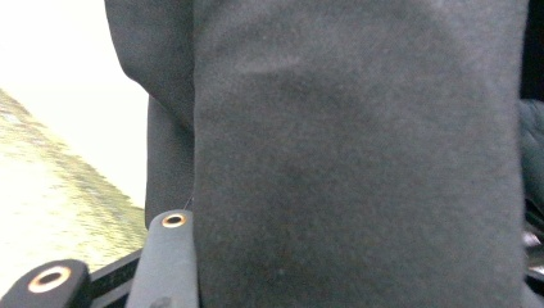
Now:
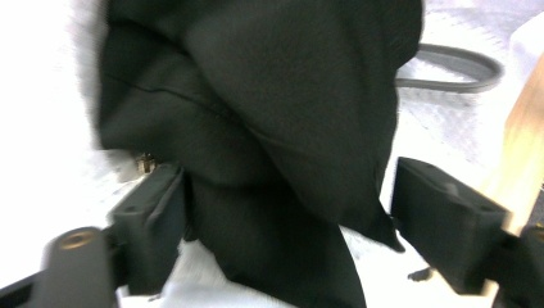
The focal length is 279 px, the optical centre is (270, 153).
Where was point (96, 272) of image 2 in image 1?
on the gripper
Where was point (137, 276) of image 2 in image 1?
on the gripper
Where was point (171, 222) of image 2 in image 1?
on the gripper
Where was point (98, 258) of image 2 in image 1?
on the gripper
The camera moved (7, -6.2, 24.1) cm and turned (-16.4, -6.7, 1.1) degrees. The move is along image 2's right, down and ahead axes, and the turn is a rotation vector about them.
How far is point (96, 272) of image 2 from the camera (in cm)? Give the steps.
Match in image 1: it moves with the camera, so can't triangulate
Estimated depth ≈ 5.0 cm
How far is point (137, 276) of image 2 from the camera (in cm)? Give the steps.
Match in image 1: it moves with the camera, so can't triangulate
Estimated depth ≈ 6.5 cm
